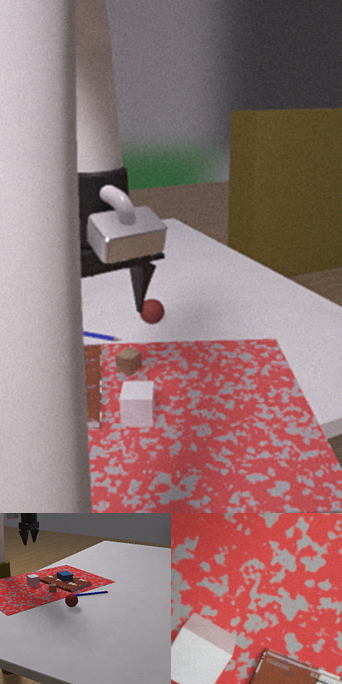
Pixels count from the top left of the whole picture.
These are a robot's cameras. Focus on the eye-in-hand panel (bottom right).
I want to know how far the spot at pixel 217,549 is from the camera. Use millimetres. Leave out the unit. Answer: 239
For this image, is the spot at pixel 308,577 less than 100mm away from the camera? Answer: no
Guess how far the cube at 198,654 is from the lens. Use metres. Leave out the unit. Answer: 0.218
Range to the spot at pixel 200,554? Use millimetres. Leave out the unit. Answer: 240
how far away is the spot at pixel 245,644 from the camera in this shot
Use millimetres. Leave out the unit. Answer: 254
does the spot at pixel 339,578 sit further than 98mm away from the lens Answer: yes
